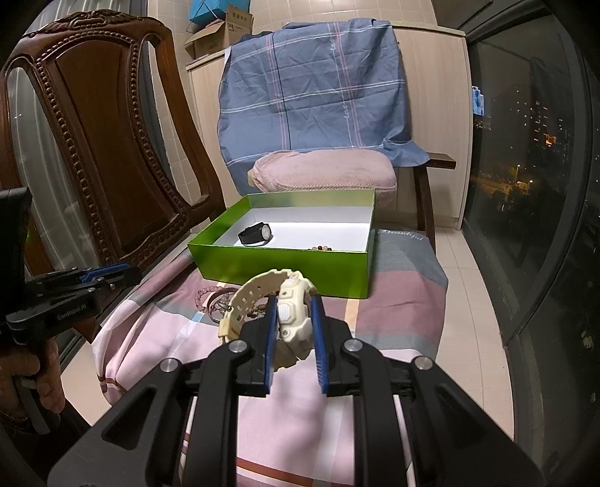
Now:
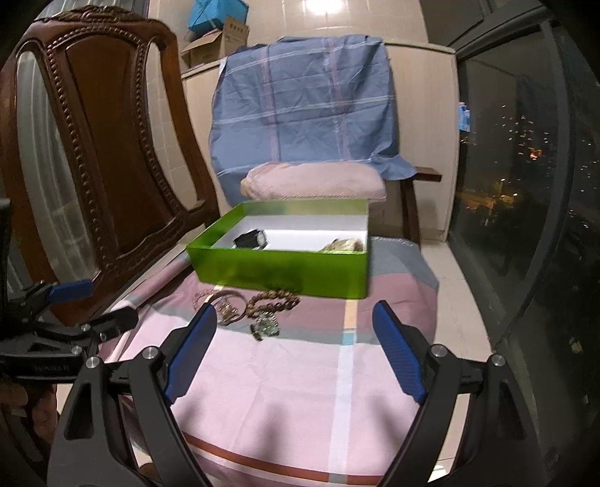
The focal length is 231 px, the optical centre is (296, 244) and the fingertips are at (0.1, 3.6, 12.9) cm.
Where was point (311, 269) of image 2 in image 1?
[315, 266]
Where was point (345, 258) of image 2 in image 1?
[346, 257]
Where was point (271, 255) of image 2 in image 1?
[272, 252]
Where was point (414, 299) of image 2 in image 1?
[419, 299]
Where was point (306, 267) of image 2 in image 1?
[309, 264]
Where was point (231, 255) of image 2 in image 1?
[232, 253]
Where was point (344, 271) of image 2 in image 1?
[346, 268]
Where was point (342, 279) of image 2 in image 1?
[345, 276]
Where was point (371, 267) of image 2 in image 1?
[377, 262]
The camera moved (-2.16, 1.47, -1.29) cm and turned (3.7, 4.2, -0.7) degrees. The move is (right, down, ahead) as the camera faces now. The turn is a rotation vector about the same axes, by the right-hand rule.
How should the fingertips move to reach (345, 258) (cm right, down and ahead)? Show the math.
Match in image 1: (346, 257)
Lens distortion: small
Corrected for the turn = (346, 257) rotated by (-3.7, -4.2, 0.7) degrees = (328, 272)
Disparity in x = 328 − 345 = -17 px
Pixels from centre = 328 − 296 = 32 px
Depth = (focal length × move right − pixels from centre × move ahead) / disparity = (231 × (-2.16) − 32 × (-1.29)) / (-17) = (-498.96 − (-41.28)) / (-17) = -457.68 / (-17) = 26.9 cm
Right of the camera ≈ 5.9 cm
Down from the camera ≈ 1.7 cm
Offset = (right, down, depth) − fingertips = (5.9, 1.7, 26.9) − (0.1, 3.6, 12.9) = (5.8, -1.9, 14.0) cm
Between the fingers? no
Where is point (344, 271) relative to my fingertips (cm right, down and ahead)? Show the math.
Match in image 1: (346, 268)
Lens distortion: small
Corrected for the turn = (346, 268) rotated by (-3.7, -4.2, 0.7) degrees = (328, 283)
Disparity in x = 328 − 344 = -16 px
Pixels from centre = 328 − 296 = 32 px
Depth = (focal length × move right − pixels from centre × move ahead) / disparity = (231 × (-2.16) − 32 × (-1.29)) / (-16) = (-498.96 − (-41.28)) / (-16) = -457.68 / (-16) = 28.6 cm
Right of the camera = (x − centre x) × depth / focal length = (344 − 296) × 28.6 / 231 = 5.9 cm
Down from the camera = (y − centre y) × depth / focal length = (271 − 244) × 28.6 / 231 = 3.3 cm
Offset = (right, down, depth) − fingertips = (5.9, 3.3, 28.6) − (0.1, 3.6, 12.9) = (5.8, -0.3, 15.7) cm
Between the fingers? no
